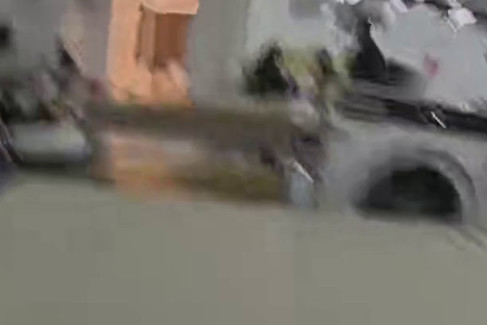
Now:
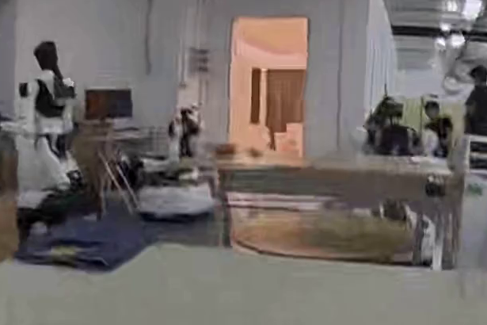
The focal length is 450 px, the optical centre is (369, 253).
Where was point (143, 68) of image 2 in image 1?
[26, 0]
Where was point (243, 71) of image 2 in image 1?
[127, 8]
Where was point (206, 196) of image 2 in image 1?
[79, 139]
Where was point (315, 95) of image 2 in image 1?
[199, 37]
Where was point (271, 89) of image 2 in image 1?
[154, 27]
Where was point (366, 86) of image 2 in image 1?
[251, 30]
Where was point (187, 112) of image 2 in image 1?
[66, 49]
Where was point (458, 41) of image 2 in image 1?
out of view
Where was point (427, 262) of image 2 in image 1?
[293, 206]
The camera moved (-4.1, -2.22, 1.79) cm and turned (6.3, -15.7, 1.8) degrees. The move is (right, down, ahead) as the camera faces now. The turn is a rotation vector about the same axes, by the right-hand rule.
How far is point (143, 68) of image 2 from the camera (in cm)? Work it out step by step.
In image 1: (26, 0)
Lens distortion: too large to triangulate
Depth by eye: about 524.8 cm
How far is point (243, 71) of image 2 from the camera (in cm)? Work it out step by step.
In image 1: (127, 8)
Lens distortion: too large to triangulate
Depth by eye: about 626.0 cm
